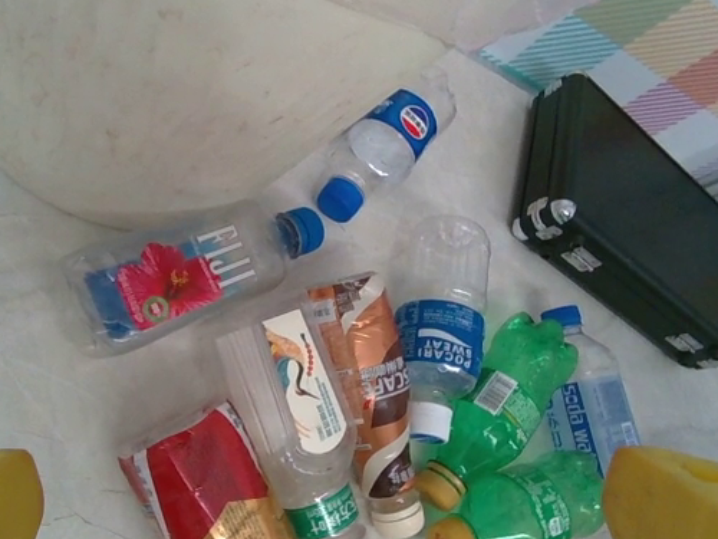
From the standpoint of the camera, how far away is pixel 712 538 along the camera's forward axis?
7.3 centimetres

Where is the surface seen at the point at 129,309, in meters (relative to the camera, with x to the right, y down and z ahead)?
(-0.113, 0.020, 0.270)

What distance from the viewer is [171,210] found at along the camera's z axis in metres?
0.304

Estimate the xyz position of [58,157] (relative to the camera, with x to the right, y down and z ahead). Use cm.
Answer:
(-14.5, -5.4, 26.0)

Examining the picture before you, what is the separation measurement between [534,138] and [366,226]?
250 millimetres

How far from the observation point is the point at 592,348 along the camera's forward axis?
48.8 centimetres

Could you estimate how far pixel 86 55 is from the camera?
0.191 meters

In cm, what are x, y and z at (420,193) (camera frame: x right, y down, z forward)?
(5.2, -6.6, 49.7)

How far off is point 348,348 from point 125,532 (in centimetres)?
15.4

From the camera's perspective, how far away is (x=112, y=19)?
17.3 centimetres

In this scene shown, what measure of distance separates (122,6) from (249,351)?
6.94 inches

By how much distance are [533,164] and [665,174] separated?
178 millimetres

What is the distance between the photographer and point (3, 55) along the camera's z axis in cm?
21.2

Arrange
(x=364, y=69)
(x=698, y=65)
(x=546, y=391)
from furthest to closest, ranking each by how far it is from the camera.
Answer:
(x=698, y=65)
(x=546, y=391)
(x=364, y=69)

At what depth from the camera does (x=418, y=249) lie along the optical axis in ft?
1.387

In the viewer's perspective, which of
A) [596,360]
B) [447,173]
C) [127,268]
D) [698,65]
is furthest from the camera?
[698,65]

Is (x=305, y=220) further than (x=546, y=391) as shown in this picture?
No

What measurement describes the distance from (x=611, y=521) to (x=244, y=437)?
21.3 cm

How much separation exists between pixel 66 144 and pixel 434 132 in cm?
28.3

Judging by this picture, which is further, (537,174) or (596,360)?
(537,174)

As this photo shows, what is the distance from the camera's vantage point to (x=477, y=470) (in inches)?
15.40

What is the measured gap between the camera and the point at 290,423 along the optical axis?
292 millimetres

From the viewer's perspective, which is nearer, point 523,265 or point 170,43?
point 170,43
